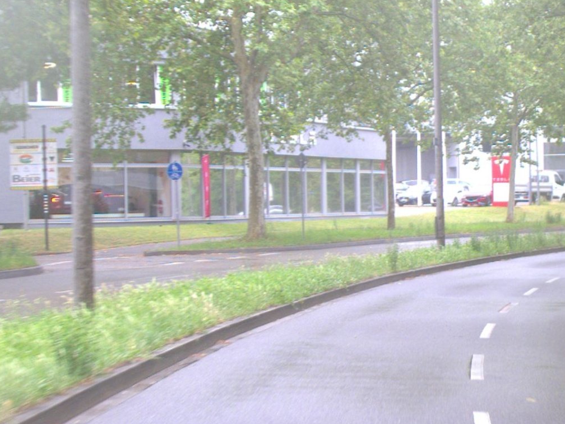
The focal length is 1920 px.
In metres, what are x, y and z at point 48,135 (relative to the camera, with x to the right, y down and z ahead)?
(-9.29, -3.02, 76.61)

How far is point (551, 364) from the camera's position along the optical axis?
20.1 meters

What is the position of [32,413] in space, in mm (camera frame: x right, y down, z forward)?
(-1666, 1333, 12802)

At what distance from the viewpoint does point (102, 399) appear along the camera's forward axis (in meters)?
14.6

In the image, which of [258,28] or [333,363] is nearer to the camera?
[333,363]

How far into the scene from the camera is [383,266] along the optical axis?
40583 mm

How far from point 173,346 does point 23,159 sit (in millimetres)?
58810

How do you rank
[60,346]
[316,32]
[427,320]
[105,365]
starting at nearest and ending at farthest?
[105,365]
[60,346]
[427,320]
[316,32]

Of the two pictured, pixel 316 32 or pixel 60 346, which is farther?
pixel 316 32

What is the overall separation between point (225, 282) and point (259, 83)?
39.3 metres

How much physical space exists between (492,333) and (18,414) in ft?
42.9

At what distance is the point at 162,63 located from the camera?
216 feet

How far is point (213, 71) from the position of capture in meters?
68.2

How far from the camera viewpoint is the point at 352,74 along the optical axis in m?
69.1

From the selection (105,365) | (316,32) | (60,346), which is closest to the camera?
(105,365)

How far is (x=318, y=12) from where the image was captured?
59.1 metres

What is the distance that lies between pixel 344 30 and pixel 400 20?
8.59ft

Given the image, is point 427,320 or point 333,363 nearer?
point 333,363

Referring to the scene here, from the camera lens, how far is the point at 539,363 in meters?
19.9

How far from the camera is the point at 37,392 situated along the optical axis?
1317cm

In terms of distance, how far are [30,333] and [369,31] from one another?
55.3 metres

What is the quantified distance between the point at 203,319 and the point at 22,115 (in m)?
44.0

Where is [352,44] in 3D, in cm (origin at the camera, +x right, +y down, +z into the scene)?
(254, -604, 6957)
